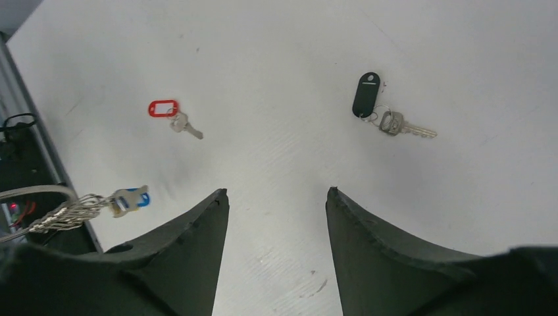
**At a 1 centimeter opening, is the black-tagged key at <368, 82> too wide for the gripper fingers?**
yep

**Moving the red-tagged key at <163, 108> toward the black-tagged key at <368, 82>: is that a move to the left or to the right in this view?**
right

